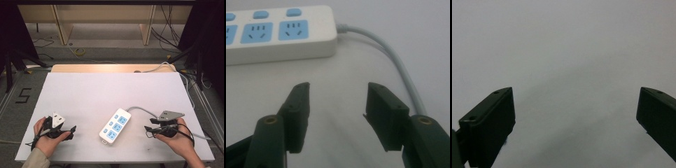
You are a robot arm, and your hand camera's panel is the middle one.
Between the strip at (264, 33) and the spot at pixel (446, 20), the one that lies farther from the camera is the spot at pixel (446, 20).
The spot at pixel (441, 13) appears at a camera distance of 10.2 inches.
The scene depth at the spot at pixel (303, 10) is 7.7 inches.
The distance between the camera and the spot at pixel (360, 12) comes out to 9.8 inches.
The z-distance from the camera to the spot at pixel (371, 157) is 5.5 inches.
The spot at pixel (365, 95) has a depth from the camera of 6.8 inches.
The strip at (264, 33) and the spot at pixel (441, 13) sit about 10.8 inches from each other.
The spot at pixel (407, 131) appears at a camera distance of 2.9 inches.
